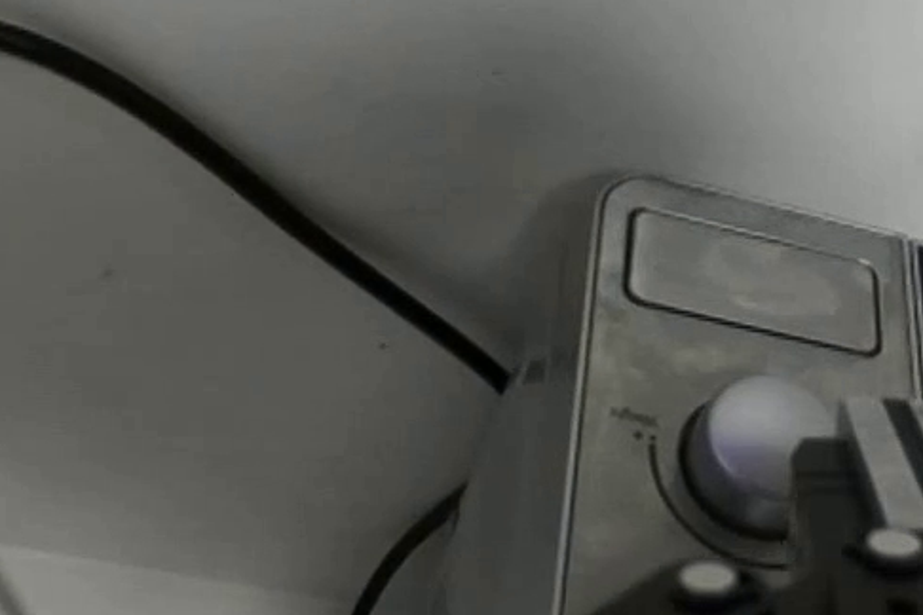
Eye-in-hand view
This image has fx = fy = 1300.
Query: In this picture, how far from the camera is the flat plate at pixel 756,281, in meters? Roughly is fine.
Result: 0.29 meters
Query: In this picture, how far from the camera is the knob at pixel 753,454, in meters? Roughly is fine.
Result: 0.25 meters
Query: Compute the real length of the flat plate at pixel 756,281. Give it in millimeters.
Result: 60 millimeters
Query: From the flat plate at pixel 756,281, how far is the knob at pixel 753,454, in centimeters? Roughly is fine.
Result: 5 centimeters
